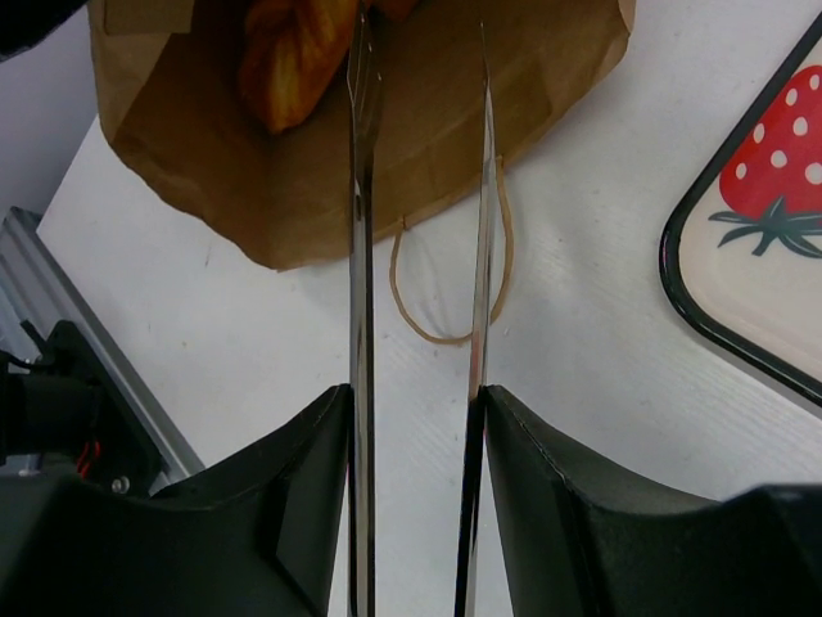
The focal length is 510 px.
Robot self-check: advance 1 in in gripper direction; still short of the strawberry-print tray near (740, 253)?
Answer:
yes
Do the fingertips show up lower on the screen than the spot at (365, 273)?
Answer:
Yes.
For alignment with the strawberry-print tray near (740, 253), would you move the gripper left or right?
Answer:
The strawberry-print tray near (740, 253)? right.
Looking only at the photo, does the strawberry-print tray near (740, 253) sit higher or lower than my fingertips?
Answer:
The strawberry-print tray near (740, 253) is higher in the photo.
